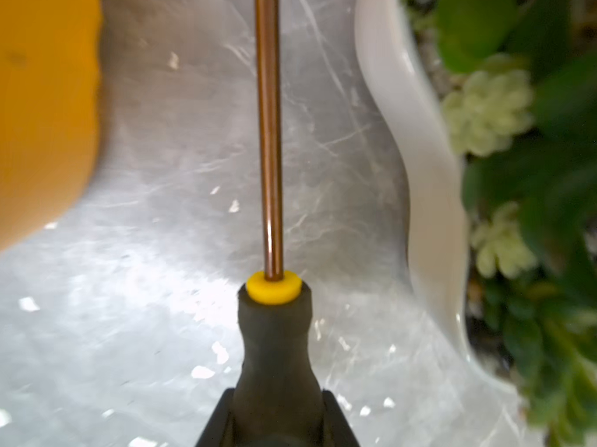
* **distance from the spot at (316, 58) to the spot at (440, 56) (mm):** 48
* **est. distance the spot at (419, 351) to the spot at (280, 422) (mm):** 108
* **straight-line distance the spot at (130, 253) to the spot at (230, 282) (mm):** 45
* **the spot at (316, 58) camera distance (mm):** 109
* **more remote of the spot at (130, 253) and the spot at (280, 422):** spot at (130, 253)
